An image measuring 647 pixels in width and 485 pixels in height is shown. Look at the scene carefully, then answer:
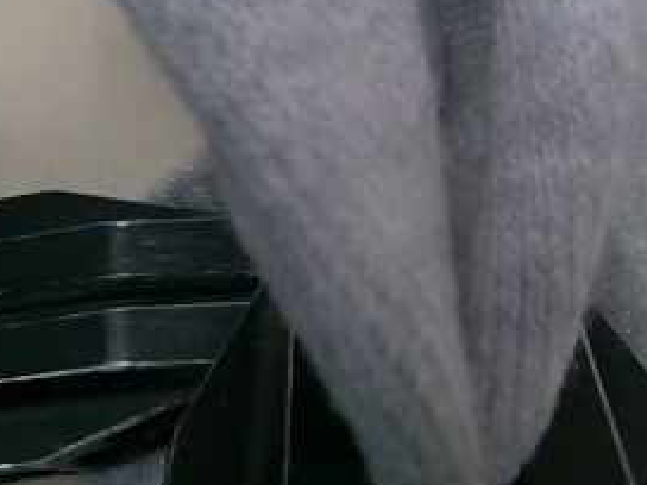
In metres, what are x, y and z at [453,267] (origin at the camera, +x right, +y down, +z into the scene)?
(0.009, 0.002, 0.064)

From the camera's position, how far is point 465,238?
0.065m

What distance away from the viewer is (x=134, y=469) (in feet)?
0.406

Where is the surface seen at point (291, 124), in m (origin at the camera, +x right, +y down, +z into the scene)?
(-0.002, -0.007, 0.058)

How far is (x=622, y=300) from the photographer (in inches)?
3.56

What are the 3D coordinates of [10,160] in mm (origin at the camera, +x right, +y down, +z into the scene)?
(-57, -15, 171)

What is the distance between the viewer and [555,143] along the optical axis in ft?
0.206

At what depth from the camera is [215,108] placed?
59 millimetres

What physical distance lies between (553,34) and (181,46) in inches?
1.00

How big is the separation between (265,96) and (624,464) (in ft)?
0.109

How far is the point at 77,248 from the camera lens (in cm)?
11.9

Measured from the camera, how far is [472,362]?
2.52 inches

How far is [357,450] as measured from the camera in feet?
0.206

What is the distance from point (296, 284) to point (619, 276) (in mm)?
42

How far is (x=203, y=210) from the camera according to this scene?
0.123 m

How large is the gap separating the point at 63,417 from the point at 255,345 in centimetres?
6.0
